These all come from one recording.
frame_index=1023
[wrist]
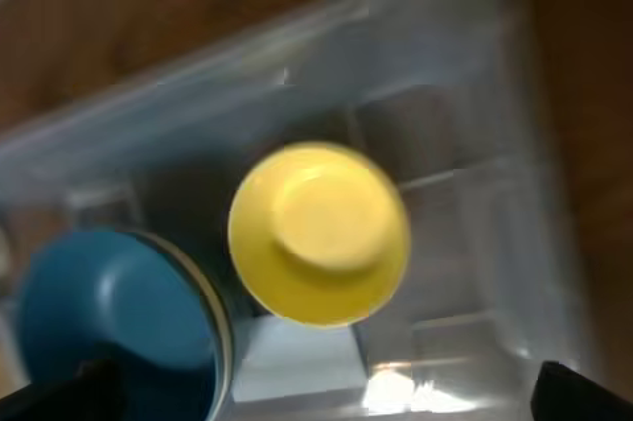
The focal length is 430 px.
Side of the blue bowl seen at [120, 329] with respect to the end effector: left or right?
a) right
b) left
b) left
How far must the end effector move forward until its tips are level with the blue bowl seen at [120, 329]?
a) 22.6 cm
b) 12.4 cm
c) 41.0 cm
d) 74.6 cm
a) 22.6 cm
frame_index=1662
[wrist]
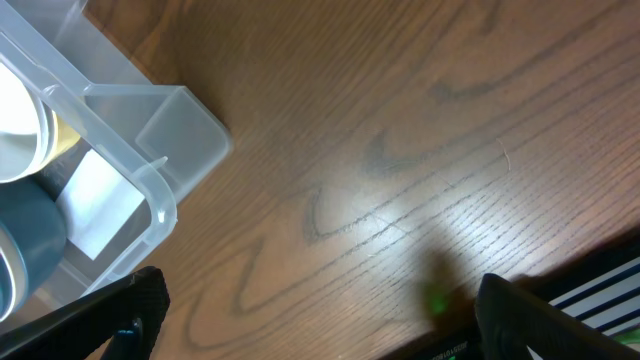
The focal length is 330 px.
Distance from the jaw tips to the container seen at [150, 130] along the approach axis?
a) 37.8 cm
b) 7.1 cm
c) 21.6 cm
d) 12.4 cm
c) 21.6 cm
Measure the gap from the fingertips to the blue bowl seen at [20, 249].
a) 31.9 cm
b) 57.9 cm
a) 31.9 cm
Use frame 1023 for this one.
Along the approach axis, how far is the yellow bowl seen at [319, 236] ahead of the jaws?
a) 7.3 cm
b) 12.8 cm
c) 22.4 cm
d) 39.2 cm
c) 22.4 cm
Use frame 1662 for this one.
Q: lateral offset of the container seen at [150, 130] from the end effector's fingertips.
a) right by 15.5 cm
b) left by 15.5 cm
b) left by 15.5 cm
